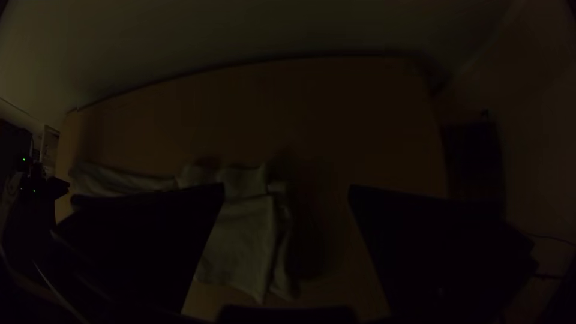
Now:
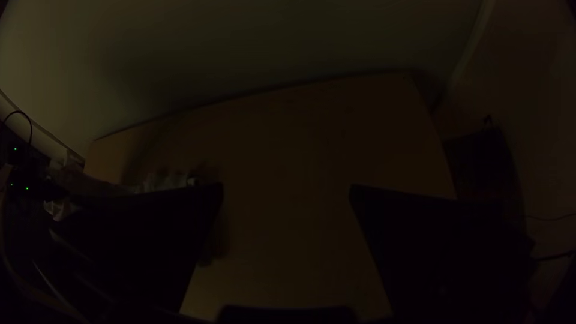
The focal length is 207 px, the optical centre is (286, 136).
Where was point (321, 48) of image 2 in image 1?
[311, 13]
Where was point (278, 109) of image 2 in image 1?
[249, 84]
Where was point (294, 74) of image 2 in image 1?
[274, 40]
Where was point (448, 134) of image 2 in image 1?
[442, 121]
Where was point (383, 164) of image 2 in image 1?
[371, 168]
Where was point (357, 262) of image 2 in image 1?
[327, 277]
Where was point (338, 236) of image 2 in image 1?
[309, 249]
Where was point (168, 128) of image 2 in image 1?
[129, 101]
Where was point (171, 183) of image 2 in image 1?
[130, 168]
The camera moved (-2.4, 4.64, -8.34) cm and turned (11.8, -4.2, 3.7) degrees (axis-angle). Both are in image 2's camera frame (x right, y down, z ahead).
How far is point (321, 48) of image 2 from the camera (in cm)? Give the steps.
Same point in image 1: (311, 13)
Lens distortion: too large to triangulate
Estimated depth ≈ 41.7 cm
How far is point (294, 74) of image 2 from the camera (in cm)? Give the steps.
Same point in image 1: (274, 40)
Lens distortion: too large to triangulate
Estimated depth ≈ 47.8 cm
